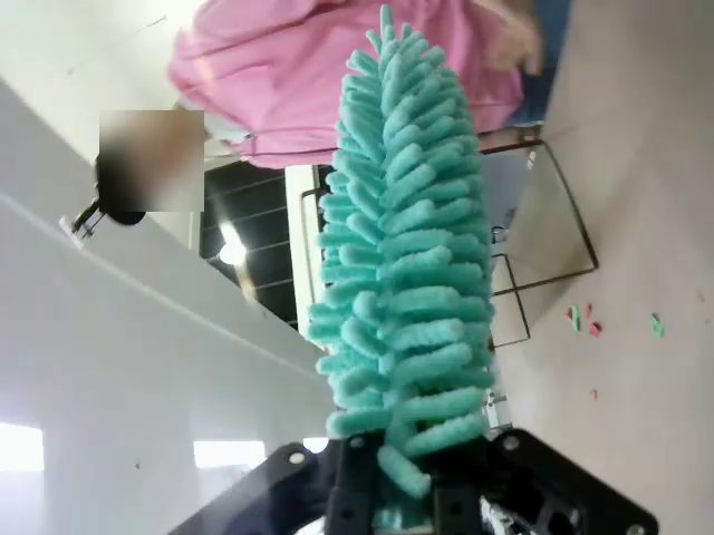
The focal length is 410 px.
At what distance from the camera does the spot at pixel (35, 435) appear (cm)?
129.1 cm
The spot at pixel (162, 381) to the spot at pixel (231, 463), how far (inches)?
36.1 in
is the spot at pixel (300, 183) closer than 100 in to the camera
No
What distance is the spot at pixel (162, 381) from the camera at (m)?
2.299 m
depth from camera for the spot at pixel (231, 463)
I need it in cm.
275.9 cm
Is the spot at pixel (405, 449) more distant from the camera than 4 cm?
Yes
